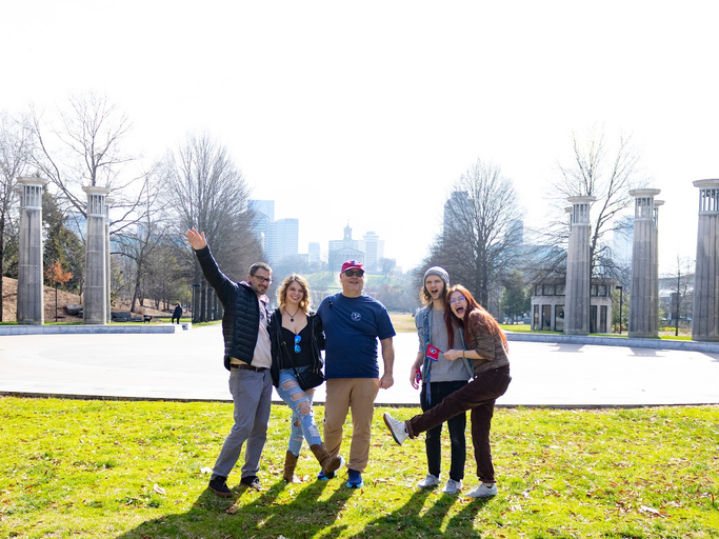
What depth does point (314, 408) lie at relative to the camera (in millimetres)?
8848

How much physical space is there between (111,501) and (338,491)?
1854 mm

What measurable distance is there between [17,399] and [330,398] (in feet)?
21.5

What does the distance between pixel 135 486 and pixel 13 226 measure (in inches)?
1584

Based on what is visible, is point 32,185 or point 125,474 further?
point 32,185

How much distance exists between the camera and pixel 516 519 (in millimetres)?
4676

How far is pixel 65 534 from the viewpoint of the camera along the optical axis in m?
4.22

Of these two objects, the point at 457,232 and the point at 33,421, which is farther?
the point at 457,232

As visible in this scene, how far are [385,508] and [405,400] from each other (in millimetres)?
4770

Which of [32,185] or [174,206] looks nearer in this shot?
[32,185]

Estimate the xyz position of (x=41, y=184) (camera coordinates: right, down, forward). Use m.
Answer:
(-15.20, -4.05, 29.13)

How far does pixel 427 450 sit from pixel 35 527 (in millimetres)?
3146

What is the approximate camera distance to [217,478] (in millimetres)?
5152

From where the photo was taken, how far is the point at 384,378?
17.2 feet

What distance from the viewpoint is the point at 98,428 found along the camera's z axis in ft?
24.2

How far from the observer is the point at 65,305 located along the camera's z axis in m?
40.6

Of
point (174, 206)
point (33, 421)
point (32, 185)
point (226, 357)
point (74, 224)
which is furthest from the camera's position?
point (74, 224)

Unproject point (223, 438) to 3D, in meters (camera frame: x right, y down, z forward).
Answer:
(-1.56, 1.94, 6.99)

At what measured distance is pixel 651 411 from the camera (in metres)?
8.91

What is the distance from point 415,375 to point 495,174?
130 ft

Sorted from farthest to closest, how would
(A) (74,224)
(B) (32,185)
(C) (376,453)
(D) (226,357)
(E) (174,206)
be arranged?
(A) (74,224) → (E) (174,206) → (B) (32,185) → (C) (376,453) → (D) (226,357)

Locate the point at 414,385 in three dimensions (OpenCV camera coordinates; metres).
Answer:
(0.48, 1.03, 5.36)

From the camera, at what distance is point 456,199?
44.7m
